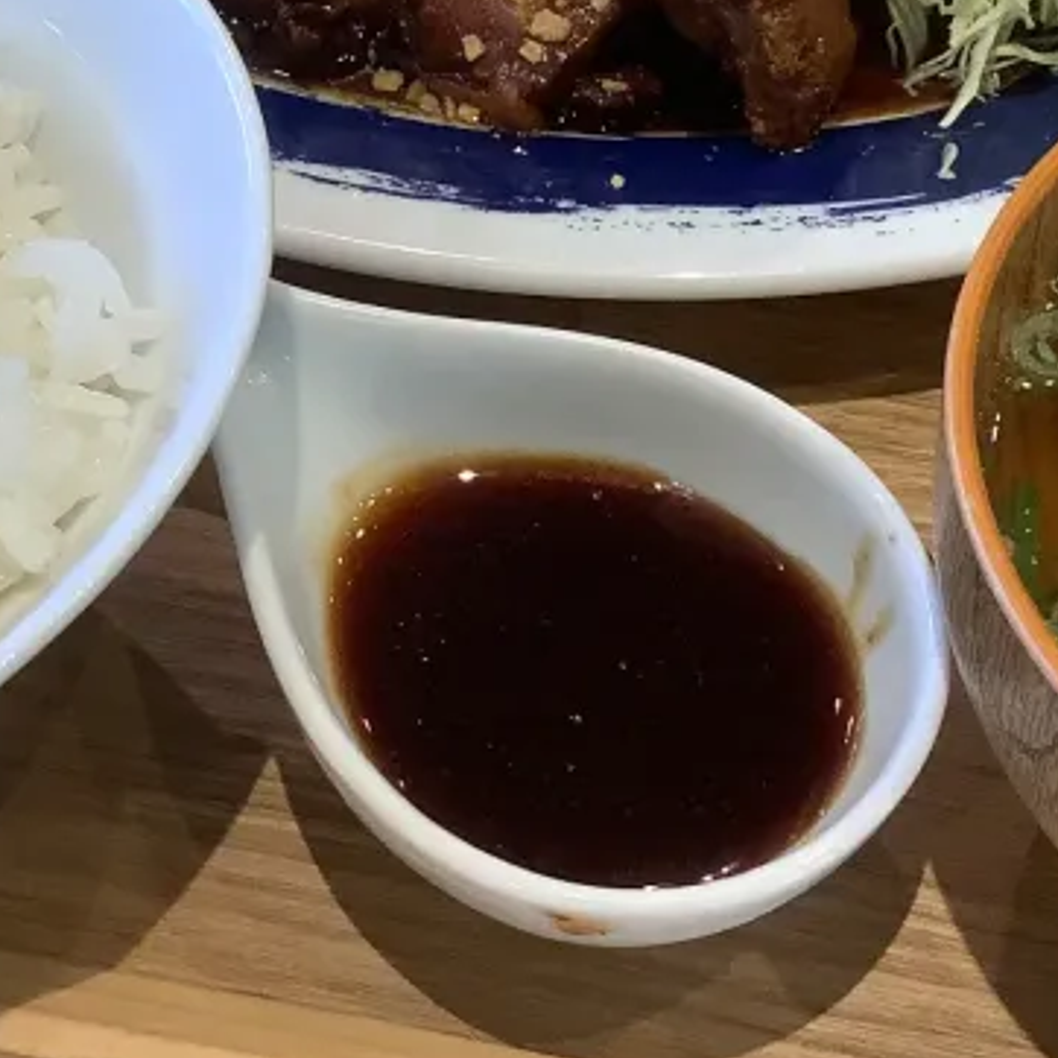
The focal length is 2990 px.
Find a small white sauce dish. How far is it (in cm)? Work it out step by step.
Location: (600, 410)
Edges: (244, 381), (927, 755)
Span in the image = sqrt((927 - 244)**2 + (755 - 381)**2) = 779 px
Real span ~ 8.6 cm
Distance from the camera = focal length * real span / span in the image = 2990 * 8.6 / 779 = 33.0 cm
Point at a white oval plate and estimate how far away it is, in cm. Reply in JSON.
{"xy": [559, 188], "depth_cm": 37.0}
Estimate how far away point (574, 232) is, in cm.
36.2
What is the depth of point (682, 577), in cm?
33.0
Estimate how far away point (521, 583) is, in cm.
33.0
